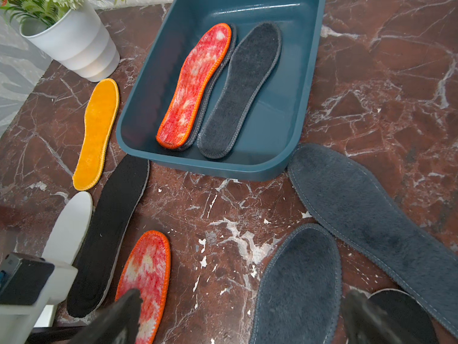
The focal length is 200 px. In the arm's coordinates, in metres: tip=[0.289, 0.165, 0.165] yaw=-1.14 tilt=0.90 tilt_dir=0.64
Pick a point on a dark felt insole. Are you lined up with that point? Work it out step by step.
Dark felt insole: pixel (299, 291)
Going straight down, the gripper lands at: (274, 285)
Offset right in the picture ≈ 0.027 m
Offset up in the picture ≈ -0.004 m
Picture right, in the arm's axes = (cos(yaw), sin(yaw)) = (cos(-1.14), sin(-1.14)) = (0.418, -0.909)
Picture up, in the arm's axes = (-sin(yaw), cos(yaw)) = (0.909, 0.418)
Move = offset right × picture right + offset up × picture up = 0.027 × (0.418, -0.909) + (-0.004) × (0.909, 0.418) = (0.008, -0.026) m
Goal = tip + move = (0.289, 0.165) + (0.008, -0.026) = (0.297, 0.139) m
Distance to move = √(0.008² + (-0.026)²) = 0.027 m
Lined up (within 0.02 m)? 0.027 ≥ 0.02, so no
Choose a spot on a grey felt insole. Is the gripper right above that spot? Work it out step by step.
Grey felt insole: pixel (239, 90)
Going straight down, the gripper lands at: (274, 285)
Offset right in the picture ≈ -0.039 m
Offset up in the picture ≈ 0.260 m
Picture right, in the arm's axes = (cos(yaw), sin(yaw)) = (cos(-1.14), sin(-1.14)) = (0.418, -0.909)
Picture up, in the arm's axes = (-sin(yaw), cos(yaw)) = (0.909, 0.418)
Move = offset right × picture right + offset up × picture up = -0.039 × (0.418, -0.909) + 0.260 × (0.909, 0.418) = (0.220, 0.144) m
Goal = tip + move = (0.289, 0.165) + (0.220, 0.144) = (0.509, 0.309) m
Distance to move = √(0.220² + 0.144²) = 0.263 m
Lined up (within 0.02 m)? 0.263 ≥ 0.02, so no
